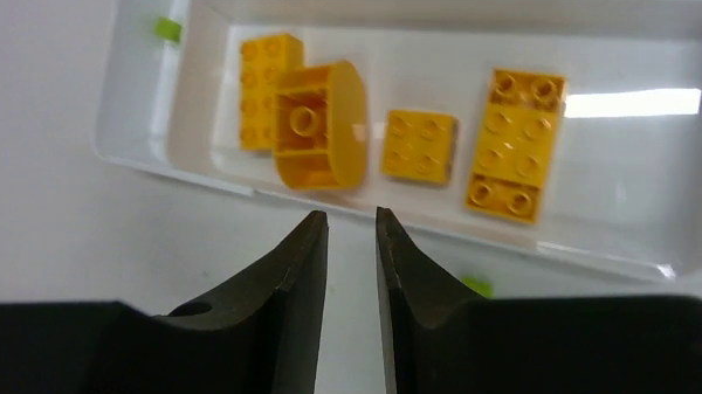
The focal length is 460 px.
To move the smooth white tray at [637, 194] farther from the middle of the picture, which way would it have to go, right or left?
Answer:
right
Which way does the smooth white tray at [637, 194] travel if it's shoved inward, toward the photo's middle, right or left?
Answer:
left
